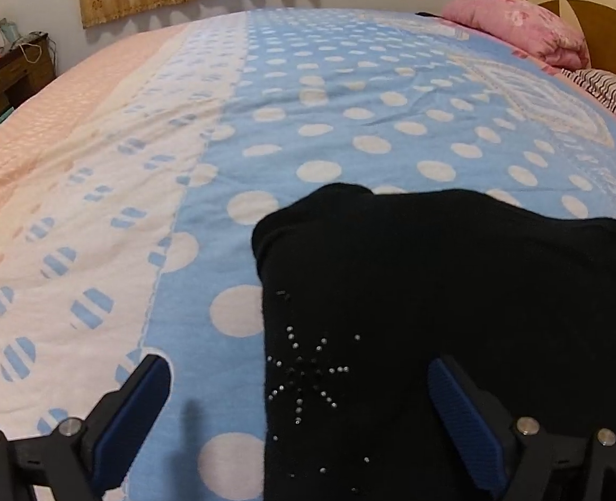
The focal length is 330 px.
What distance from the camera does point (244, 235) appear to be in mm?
185

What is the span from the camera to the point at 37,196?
223 millimetres

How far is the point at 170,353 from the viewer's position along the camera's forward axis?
0.442 feet

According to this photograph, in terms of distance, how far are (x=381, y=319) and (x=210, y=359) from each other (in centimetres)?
7.7

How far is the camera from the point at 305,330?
113 mm

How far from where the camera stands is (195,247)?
0.586 ft

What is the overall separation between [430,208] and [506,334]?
65mm

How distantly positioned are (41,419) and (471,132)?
1.321 ft

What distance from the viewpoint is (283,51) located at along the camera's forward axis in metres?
0.484

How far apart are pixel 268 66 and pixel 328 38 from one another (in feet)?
0.793

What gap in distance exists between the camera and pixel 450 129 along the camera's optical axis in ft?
0.935

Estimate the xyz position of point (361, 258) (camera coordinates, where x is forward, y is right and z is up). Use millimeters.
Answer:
(126, 21, -3)

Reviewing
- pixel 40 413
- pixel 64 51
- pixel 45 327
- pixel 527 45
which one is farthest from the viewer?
pixel 64 51

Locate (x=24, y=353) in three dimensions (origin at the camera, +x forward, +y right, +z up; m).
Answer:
(0.123, -0.160, -0.055)

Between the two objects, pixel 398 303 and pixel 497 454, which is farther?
pixel 398 303

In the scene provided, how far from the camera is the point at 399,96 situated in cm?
33.5

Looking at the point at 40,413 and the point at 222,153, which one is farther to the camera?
the point at 222,153

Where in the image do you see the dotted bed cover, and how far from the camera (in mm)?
[333,118], 290 mm

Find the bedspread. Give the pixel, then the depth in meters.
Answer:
[95, 182], 0.231 meters
